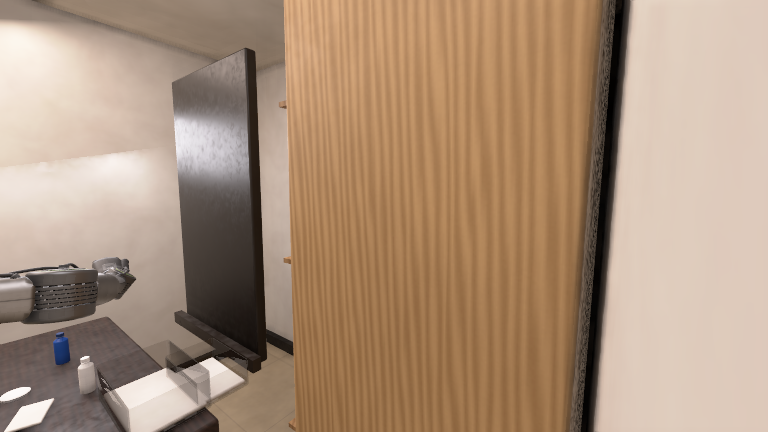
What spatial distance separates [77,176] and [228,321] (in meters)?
1.415

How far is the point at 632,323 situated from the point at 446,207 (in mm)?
311

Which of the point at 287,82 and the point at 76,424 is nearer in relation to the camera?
the point at 287,82

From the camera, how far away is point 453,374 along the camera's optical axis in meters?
0.397

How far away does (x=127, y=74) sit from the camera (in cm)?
204.8

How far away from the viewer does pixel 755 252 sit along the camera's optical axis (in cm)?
1.9

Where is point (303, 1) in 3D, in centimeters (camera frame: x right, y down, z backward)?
(-13.3, -35.5, -50.2)

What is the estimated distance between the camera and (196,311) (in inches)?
68.62

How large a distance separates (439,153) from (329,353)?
15.56 inches

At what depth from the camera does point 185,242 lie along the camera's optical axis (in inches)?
68.97

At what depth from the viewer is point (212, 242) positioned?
1.556 m

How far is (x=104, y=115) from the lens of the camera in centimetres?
196.9

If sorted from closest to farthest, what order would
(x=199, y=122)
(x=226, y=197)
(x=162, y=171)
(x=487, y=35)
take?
1. (x=487, y=35)
2. (x=226, y=197)
3. (x=199, y=122)
4. (x=162, y=171)

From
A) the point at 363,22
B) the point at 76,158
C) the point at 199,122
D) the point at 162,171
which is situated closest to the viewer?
the point at 363,22

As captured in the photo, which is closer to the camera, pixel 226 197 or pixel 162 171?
pixel 226 197

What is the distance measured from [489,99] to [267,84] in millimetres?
2808

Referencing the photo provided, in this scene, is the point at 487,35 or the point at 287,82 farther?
the point at 287,82

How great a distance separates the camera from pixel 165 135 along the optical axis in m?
2.247

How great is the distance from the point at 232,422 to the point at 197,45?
2.643 meters

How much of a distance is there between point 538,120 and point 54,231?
2.628 metres

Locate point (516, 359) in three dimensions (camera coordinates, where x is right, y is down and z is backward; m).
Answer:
(0.152, 0.165, -0.348)

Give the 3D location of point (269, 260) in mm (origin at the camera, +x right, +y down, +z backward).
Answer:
(-1094, 425, -2895)

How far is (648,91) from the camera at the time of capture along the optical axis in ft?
0.269
